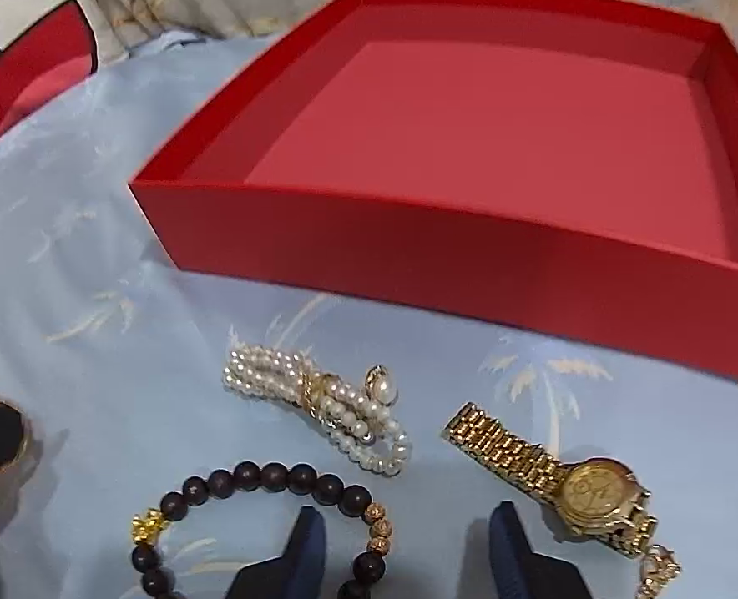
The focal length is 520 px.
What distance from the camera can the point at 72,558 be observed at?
12.1cm

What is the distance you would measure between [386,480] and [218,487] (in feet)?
0.15

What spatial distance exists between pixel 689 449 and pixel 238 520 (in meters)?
0.13

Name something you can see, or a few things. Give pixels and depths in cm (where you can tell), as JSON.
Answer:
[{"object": "gold watch", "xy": [591, 493], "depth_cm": 11.5}, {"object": "pearl bracelet", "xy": [324, 401]}, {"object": "black bead bracelet", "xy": [240, 485]}, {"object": "empty red box", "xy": [474, 259], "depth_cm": 15.0}]

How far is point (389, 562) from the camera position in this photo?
117 mm

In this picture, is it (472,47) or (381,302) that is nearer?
(381,302)

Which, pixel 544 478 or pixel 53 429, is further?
pixel 53 429

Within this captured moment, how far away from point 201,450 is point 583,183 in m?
0.19

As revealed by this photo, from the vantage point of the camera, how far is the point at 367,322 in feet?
0.58

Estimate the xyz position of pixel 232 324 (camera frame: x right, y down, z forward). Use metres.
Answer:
(-0.050, 0.008, 0.184)

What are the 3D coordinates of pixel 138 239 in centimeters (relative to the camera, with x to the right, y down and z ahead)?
(-11.1, -3.2, 23.2)

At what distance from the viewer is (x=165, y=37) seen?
489 millimetres

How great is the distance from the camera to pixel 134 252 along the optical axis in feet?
0.74

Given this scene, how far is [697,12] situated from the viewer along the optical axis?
0.965ft

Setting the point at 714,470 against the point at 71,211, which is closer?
the point at 714,470

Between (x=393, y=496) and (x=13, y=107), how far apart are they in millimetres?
501

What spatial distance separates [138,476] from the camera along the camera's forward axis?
0.14m

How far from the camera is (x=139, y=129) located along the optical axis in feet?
1.05
